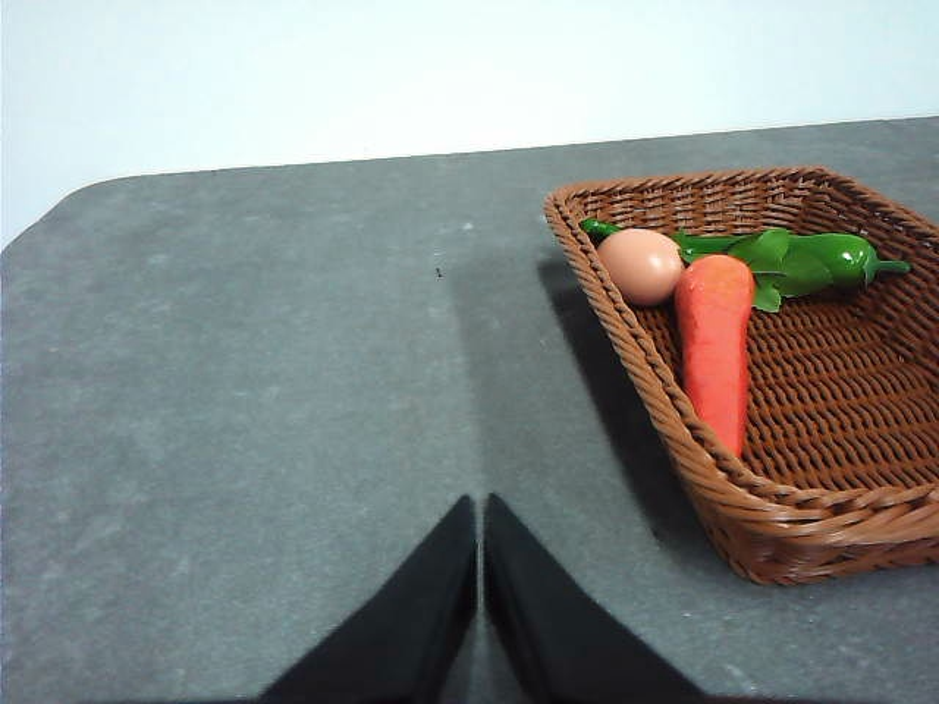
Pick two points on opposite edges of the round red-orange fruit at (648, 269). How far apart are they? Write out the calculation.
Real span ≈ 5.0 cm
Edges: (625, 229), (666, 300)
Span in pixels = sqrt((666 - 625)^2 + (300 - 229)^2) = 82 px
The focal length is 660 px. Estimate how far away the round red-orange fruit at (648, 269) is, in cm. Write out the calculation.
Distance from the camera = focal length * real span / span in pixels = 660 * 5.0 / 82 = 40.2 cm
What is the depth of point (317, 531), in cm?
27.5
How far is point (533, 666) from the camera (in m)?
0.073
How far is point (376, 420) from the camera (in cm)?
33.5
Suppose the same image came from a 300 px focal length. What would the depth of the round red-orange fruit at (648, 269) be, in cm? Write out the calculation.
Distance from the camera = focal length * real span / span in pixels = 300 * 5.0 / 82 = 18.3 cm
